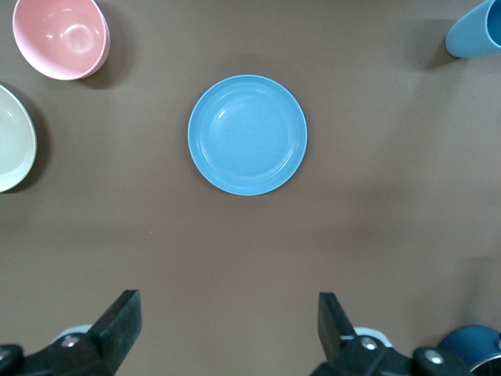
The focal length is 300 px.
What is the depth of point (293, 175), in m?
0.542
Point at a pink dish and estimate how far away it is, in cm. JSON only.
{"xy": [61, 35], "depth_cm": 47.8}
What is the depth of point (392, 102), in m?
0.515
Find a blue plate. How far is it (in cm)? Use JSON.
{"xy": [247, 133], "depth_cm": 52.3}
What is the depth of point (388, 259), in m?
0.576
